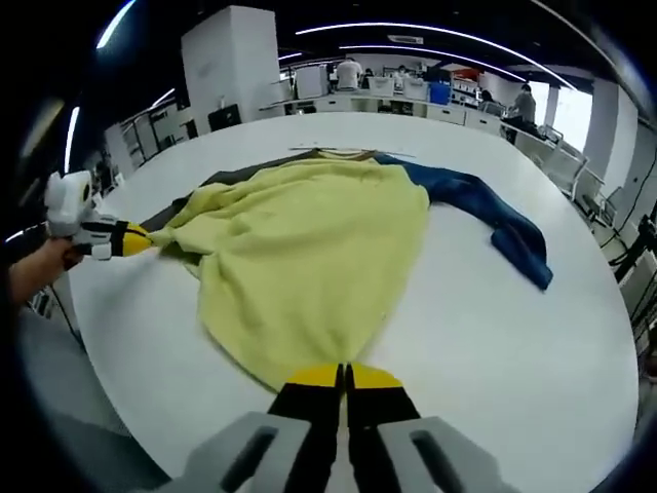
> Find the distance between the blue sleeve seen at x=493, y=216 and the camera. A rough figure will do.
221 mm
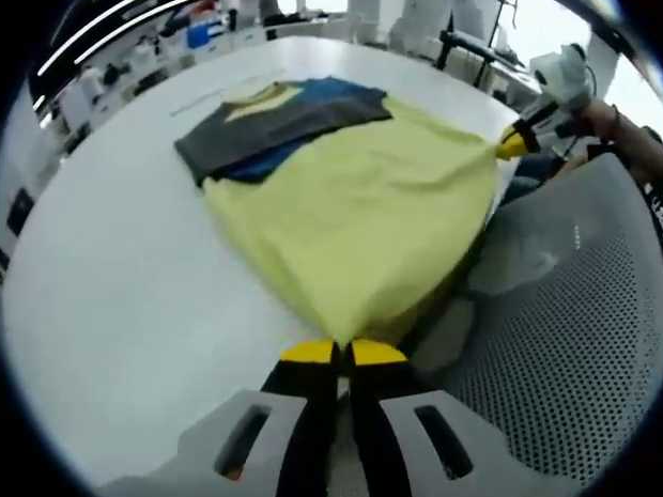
> Find the distance between the yellow garment seen at x=364, y=216 and the camera. A rough figure will do.
187 mm
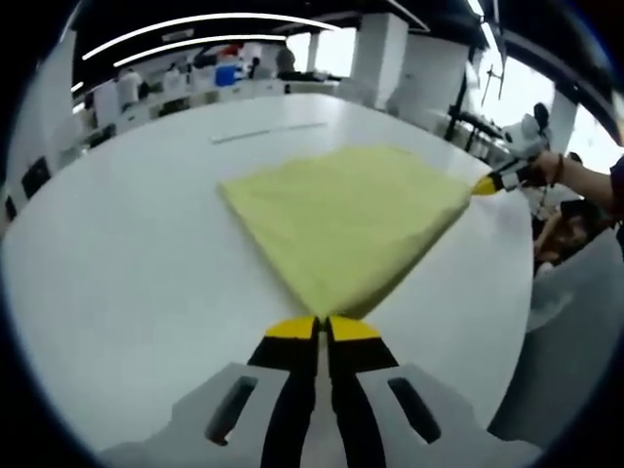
> Find the distance between the surface at x=187, y=365 and the camera. A rough figure will do.
93 mm
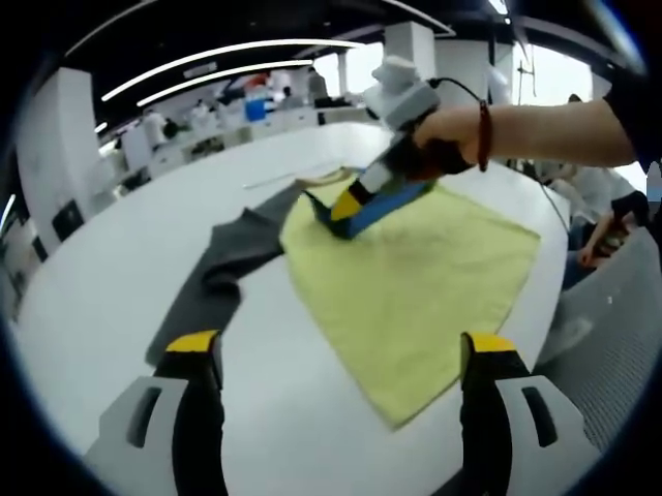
> Find the distance between the yellow shirt seen at x=414, y=269 and the camera. A rough figure will do.
241 mm
